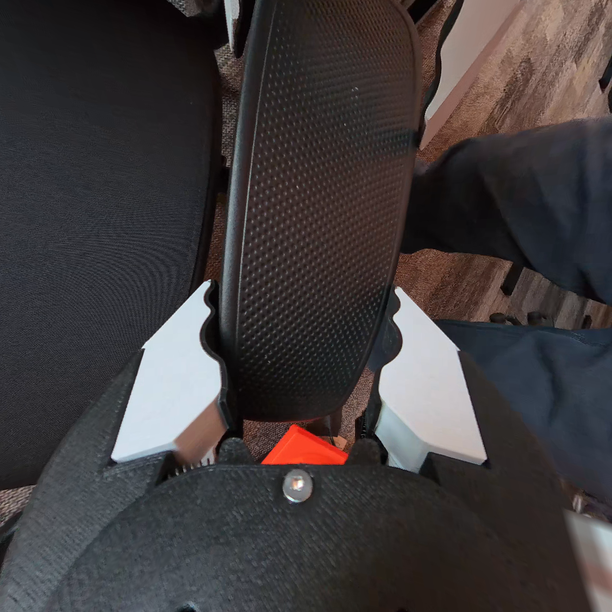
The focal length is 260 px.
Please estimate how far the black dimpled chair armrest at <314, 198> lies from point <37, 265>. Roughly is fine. 0.23 m
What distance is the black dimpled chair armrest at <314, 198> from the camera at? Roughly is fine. 0.11 m
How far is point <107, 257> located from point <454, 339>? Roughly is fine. 0.45 m
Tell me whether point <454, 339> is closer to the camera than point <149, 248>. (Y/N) N
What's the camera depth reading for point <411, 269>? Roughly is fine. 1.03 m
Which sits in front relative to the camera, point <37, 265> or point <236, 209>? point <236, 209>
